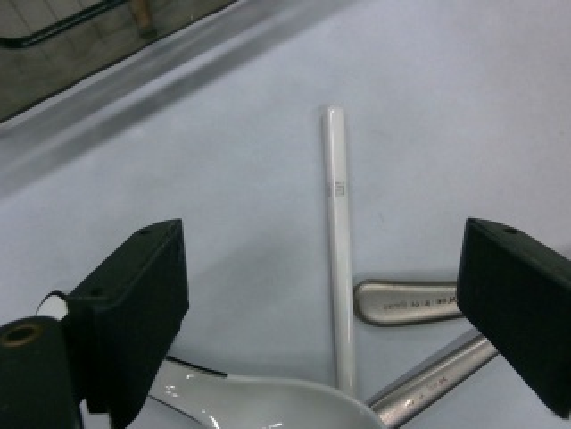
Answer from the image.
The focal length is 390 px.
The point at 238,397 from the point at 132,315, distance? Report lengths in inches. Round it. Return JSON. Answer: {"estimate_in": 3}
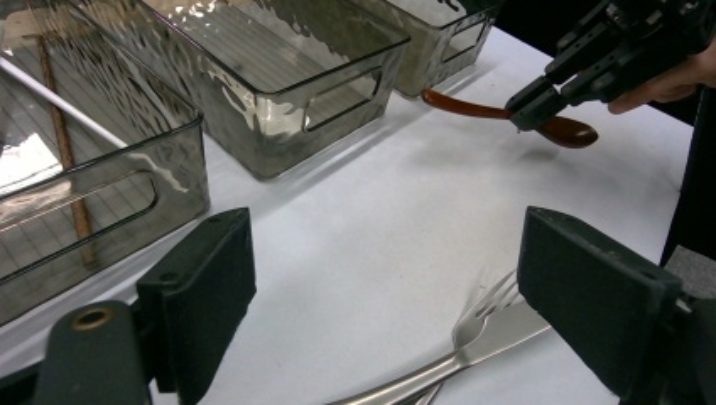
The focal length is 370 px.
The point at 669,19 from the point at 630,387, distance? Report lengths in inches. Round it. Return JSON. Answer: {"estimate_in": 11}
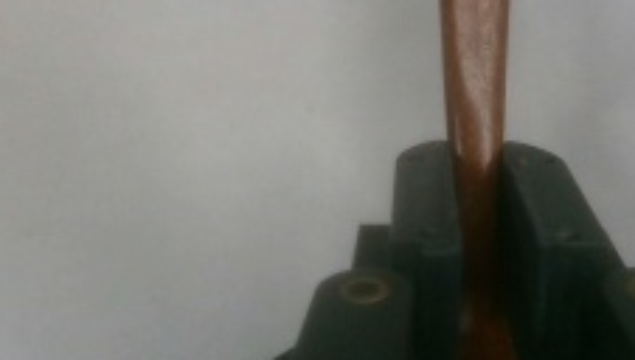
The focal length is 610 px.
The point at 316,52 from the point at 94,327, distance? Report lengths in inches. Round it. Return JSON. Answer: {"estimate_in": 3}
